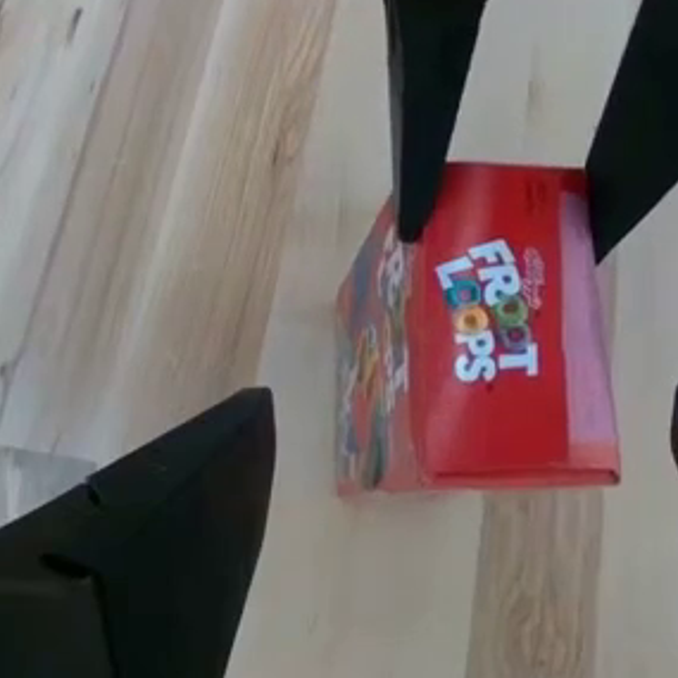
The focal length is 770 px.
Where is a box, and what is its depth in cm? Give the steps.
Pixel: (472, 341)
Edges: (466, 164), (477, 485)
Span in pixels = sqrt((477 - 466)**2 + (485 - 164)**2) = 321 px
Physical span ~ 6.9 cm
Depth = focal length * physical span / span in pixels = 770 * 6.9 / 321 = 16.6 cm
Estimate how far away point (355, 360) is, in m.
0.238
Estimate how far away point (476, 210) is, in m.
0.170
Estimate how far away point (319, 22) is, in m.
0.319
